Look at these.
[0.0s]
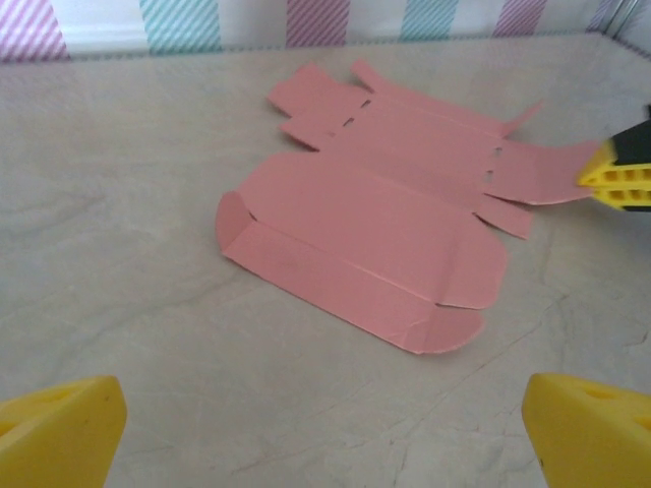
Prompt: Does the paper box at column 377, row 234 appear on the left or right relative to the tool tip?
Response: In this image, the paper box at column 377, row 234 sits on the gripper's right.

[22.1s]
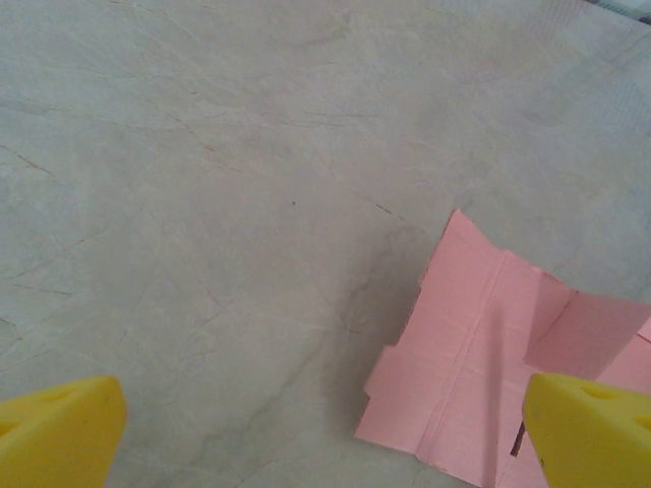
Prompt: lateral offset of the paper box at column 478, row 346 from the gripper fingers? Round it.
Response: The horizontal offset in the image from the tool tip to the paper box at column 478, row 346 is 7 cm right.

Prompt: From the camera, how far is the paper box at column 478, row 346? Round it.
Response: The distance between the lens and the paper box at column 478, row 346 is 17 cm.

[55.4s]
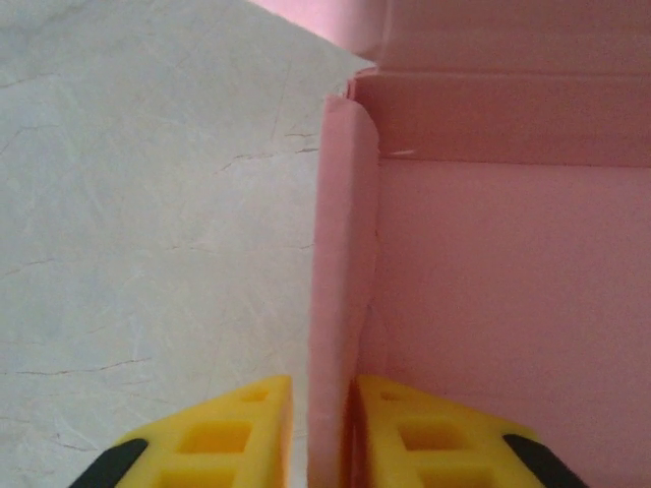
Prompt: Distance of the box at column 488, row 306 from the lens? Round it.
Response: The box at column 488, row 306 has a depth from the camera of 10 cm.

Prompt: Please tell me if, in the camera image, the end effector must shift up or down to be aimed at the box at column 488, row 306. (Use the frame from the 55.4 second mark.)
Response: To aim directly at the box at column 488, row 306, the end effector must shift, in its own camera frame, up.

